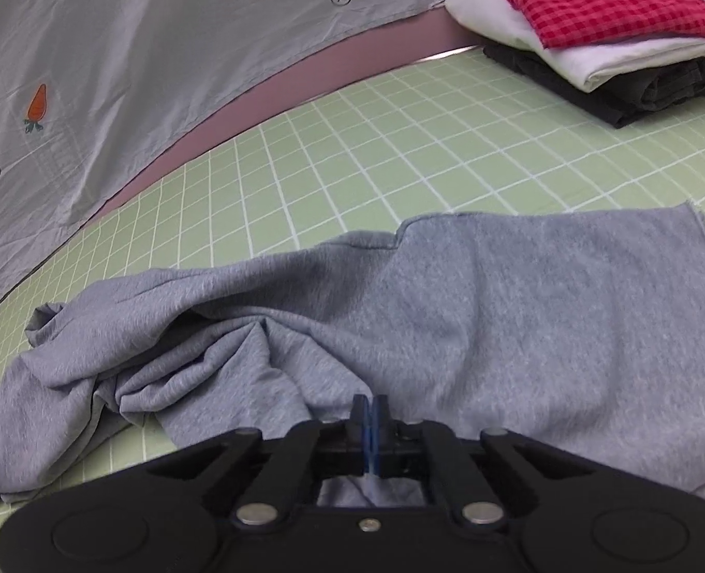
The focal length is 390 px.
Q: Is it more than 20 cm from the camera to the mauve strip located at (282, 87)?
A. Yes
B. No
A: A.
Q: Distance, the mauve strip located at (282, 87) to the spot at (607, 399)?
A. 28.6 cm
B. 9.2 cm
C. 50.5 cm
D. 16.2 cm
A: C.
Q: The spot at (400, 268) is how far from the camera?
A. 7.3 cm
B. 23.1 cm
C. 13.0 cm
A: B.
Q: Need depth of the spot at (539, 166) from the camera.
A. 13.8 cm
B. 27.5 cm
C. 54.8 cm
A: B.
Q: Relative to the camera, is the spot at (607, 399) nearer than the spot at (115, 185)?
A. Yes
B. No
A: A.
